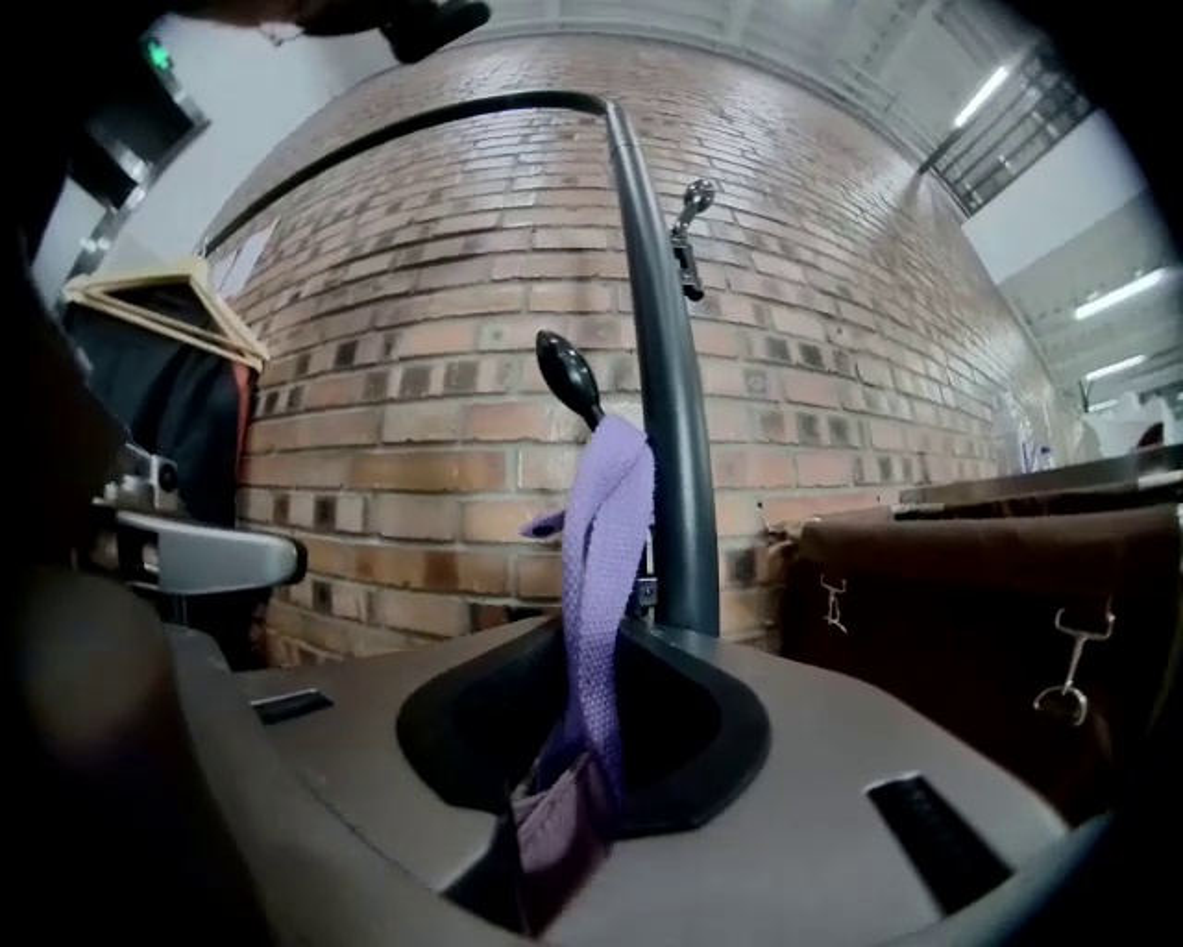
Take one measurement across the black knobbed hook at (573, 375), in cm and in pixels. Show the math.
Physical size ~ 2.0 cm
Endpoints: (551, 391), (589, 365)
Size in the image = sqrt((589 - 551)**2 + (391 - 365)**2) = 46 px
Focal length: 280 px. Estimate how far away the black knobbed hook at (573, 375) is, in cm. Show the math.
Depth = focal length * physical size / size in the image = 280 * 2.0 / 46 = 12.2 cm
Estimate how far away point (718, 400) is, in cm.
35.4
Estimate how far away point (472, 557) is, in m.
0.32
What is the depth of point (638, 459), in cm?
10.6
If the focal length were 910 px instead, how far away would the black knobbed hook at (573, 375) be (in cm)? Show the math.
Depth = focal length * physical size / size in the image = 910 * 2.0 / 46 = 39.6 cm
